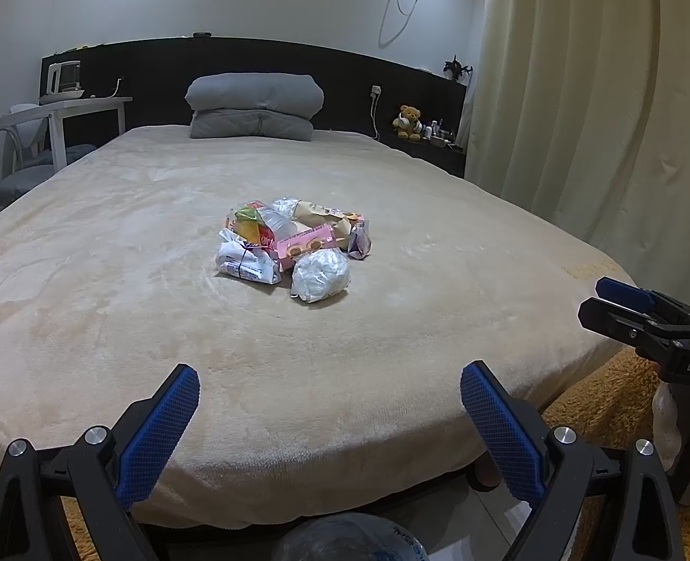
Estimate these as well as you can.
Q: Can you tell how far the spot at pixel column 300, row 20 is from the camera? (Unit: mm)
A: about 1602mm
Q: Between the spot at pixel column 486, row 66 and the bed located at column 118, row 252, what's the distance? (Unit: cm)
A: about 234.8cm
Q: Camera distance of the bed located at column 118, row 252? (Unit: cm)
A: about 34.3cm
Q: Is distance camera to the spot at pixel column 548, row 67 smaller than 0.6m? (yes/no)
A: no
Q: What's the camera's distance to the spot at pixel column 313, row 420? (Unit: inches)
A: about 9.6in
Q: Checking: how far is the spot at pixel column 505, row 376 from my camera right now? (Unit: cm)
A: about 32.2cm
